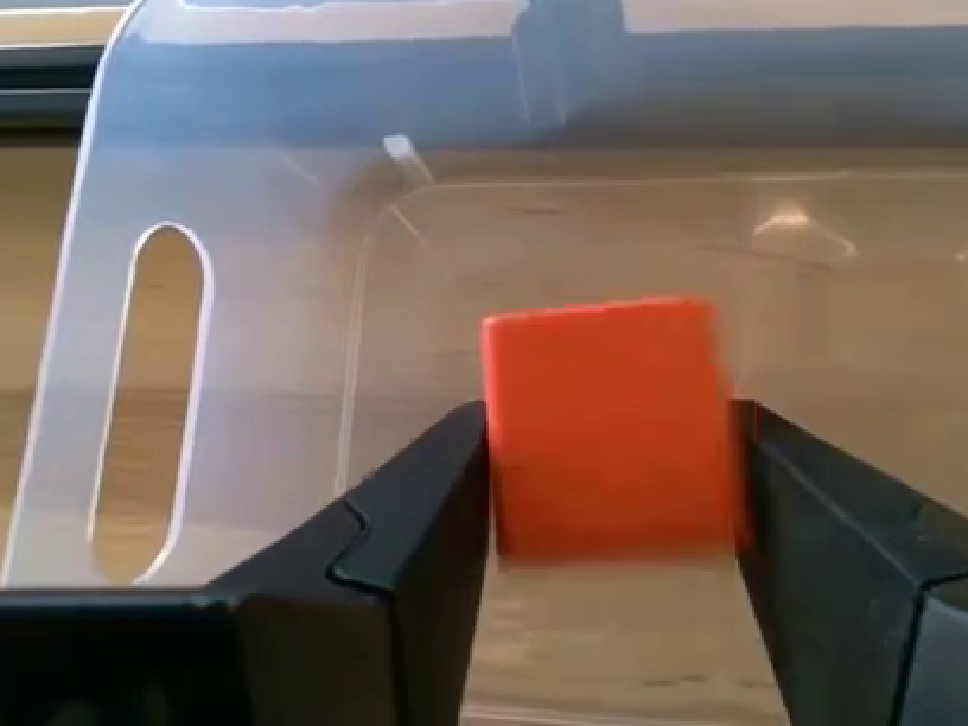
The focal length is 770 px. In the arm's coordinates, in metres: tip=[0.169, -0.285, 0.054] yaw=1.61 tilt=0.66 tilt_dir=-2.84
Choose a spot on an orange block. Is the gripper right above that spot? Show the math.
Orange block: at (608, 392)
Where the gripper would land: (616, 430)
Error right in the image ≈ 0.000 m
Error up in the image ≈ 0.003 m
Image right, in the arm's axes = (cos(yaw), sin(yaw)) = (cos(1.61), sin(1.61)) = (-0.039, 0.999)
Image up, in the arm's axes = (-sin(yaw), cos(yaw)) = (-0.999, -0.039)
Move = error right × image right + error up × image up = 0.000 × (-0.039, 0.999) + 0.003 × (-0.999, -0.039) = (-0.003, 0.000) m
Target = tip + move = (0.169, -0.285) + (-0.003, 0.000) = (0.166, -0.285) m
Distance to move = √((-0.003)² + 0.000²) = 0.003 m
Lined up (within 0.02 m)? 0.003 < 0.02, so yes
